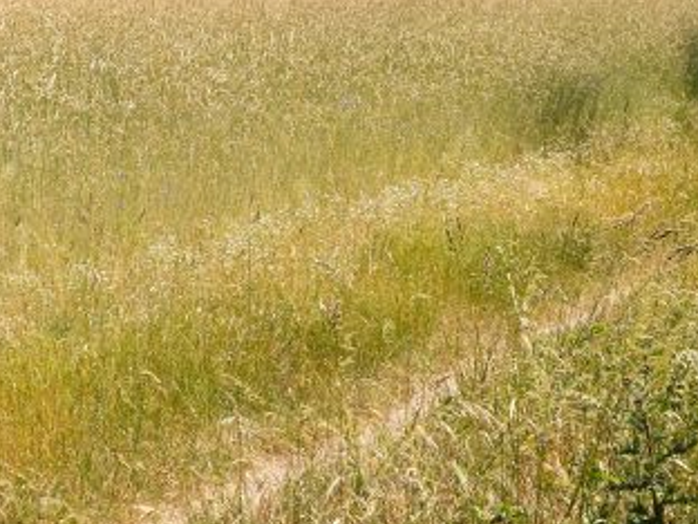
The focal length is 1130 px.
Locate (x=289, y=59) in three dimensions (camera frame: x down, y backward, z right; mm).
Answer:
(-3108, -17249, -911)

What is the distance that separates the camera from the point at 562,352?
6564mm

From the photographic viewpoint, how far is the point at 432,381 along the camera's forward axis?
7268 mm

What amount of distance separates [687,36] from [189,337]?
67.5ft

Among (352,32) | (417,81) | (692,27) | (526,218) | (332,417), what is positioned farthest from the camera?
(692,27)

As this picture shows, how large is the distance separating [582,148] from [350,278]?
654 centimetres

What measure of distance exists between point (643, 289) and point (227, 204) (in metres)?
4.37

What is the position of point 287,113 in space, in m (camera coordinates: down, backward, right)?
(-1.87, -14.16, -0.78)

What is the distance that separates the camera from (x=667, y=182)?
41.4 ft

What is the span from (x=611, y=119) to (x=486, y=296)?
7.94 m

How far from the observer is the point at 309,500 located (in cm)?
493

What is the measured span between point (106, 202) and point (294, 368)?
10.6 ft

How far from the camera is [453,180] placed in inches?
501

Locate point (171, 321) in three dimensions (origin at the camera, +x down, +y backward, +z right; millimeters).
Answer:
(389, -7405, -1170)

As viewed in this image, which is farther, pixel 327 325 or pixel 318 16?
pixel 318 16

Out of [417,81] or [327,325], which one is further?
[417,81]

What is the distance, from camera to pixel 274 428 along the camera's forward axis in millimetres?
6596

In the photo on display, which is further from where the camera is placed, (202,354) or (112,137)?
(112,137)

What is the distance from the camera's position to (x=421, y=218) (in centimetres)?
1045

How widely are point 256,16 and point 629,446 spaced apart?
1832 centimetres

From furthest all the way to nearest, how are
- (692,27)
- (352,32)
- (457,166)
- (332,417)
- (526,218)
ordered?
(692,27), (352,32), (457,166), (526,218), (332,417)

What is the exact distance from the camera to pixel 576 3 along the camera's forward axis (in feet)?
100

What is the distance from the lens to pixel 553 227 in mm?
10807
